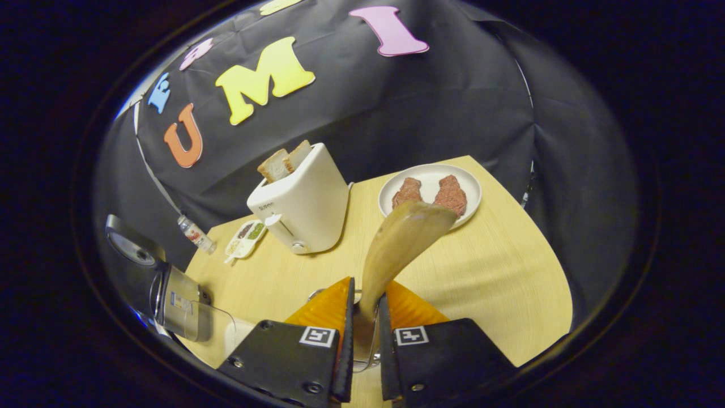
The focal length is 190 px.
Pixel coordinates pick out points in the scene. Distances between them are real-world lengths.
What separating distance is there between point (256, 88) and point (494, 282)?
2.699 ft

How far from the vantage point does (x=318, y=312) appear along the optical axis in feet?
0.294

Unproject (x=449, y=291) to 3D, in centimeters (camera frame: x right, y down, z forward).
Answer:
(11.2, 12.3, 19.6)

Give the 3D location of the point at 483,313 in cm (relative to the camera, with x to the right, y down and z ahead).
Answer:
(14.6, 14.4, 14.9)

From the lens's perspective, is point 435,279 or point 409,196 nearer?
point 435,279

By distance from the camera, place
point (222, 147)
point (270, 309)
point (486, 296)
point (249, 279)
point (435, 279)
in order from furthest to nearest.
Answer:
point (222, 147) > point (249, 279) > point (270, 309) > point (435, 279) > point (486, 296)

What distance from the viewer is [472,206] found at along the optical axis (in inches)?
10.79

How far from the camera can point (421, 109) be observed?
1.530ft

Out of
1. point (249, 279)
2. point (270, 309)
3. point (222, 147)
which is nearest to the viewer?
point (270, 309)

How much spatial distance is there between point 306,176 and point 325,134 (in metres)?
0.319

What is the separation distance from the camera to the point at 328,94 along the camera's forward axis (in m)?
0.443

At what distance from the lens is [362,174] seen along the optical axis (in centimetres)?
61.5

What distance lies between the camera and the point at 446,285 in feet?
0.669

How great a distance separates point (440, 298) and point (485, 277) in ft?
0.226

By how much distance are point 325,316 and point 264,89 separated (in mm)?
694

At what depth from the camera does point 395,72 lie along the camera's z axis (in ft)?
1.281

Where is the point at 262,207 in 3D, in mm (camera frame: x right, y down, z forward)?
(-162, -2, 261)

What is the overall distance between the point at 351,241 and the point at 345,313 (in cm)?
24.4

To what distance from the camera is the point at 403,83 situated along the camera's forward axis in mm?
413

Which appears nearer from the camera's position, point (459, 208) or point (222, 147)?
point (459, 208)

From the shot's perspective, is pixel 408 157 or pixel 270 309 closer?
pixel 270 309

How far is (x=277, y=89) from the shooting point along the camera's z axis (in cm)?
42.3

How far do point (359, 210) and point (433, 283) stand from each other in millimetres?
238
